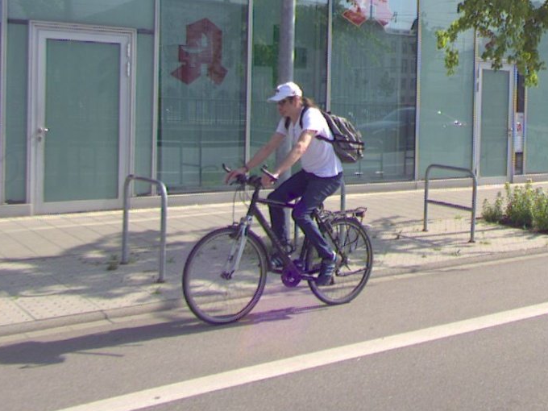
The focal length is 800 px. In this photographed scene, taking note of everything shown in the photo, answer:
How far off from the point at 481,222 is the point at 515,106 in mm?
5622

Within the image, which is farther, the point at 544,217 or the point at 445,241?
the point at 544,217

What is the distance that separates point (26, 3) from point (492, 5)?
608 cm

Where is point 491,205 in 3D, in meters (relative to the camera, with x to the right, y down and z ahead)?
(3.15, 0.01, 11.29)

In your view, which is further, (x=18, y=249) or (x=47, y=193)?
(x=47, y=193)

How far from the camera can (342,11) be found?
56.0 ft

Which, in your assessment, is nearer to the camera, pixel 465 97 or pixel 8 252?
pixel 8 252

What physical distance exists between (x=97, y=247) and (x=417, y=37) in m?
7.41

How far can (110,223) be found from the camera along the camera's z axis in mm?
10090

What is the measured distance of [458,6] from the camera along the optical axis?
10153mm

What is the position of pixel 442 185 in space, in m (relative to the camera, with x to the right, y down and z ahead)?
(3.13, -0.34, 14.61)

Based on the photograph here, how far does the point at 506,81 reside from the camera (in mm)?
15322

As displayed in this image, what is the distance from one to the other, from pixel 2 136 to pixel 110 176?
1.49 meters

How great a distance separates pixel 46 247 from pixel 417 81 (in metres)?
7.52

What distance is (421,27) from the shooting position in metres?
14.0

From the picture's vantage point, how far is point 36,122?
10.7 meters

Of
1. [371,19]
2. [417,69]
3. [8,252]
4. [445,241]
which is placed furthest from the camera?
[371,19]

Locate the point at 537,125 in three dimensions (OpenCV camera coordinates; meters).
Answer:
(5.47, -1.57, 15.96)

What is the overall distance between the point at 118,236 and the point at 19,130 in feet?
7.62

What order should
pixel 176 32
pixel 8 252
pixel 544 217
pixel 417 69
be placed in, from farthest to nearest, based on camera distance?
pixel 417 69 → pixel 176 32 → pixel 544 217 → pixel 8 252

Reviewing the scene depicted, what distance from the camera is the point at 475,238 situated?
9.50 m

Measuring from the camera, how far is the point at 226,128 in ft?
112

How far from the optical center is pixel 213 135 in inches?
485
